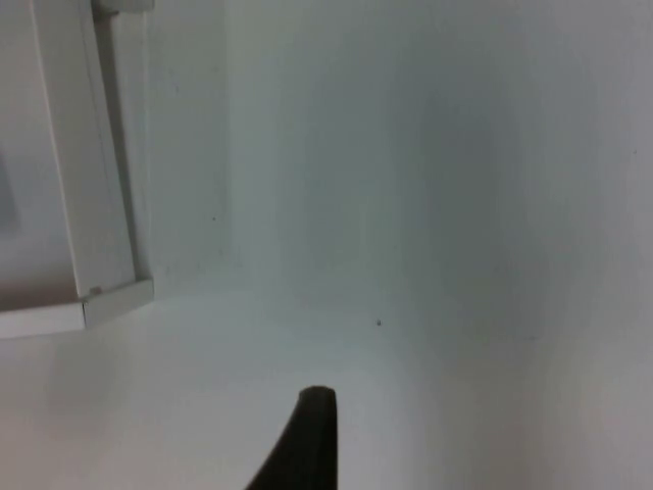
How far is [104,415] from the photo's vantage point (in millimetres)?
330

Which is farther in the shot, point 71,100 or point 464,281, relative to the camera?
point 464,281

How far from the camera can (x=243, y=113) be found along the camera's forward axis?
12.94 inches

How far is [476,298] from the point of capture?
0.311 metres

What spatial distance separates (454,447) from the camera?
1.014ft

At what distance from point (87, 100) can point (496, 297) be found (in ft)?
0.715

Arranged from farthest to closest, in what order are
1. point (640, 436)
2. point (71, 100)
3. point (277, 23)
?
point (277, 23) > point (640, 436) > point (71, 100)

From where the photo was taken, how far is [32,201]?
340 millimetres

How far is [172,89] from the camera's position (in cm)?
33.4

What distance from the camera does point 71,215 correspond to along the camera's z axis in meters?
0.263

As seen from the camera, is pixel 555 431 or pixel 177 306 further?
pixel 177 306

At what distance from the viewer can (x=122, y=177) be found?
1.100ft

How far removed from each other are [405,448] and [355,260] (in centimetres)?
9.7

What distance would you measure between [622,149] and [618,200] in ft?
0.082

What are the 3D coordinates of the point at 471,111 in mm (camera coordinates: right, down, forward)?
(74, -76, 315)

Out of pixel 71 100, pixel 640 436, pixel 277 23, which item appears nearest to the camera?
pixel 71 100

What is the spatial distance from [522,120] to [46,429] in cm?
29.4

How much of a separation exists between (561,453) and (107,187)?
25.5cm

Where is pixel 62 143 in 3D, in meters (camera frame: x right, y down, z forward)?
(-0.110, -0.050, 0.263)

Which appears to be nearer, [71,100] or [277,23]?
[71,100]

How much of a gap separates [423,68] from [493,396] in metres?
0.168

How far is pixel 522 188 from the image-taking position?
31.1cm

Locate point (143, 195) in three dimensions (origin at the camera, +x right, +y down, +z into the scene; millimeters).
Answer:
(-97, -36, 333)
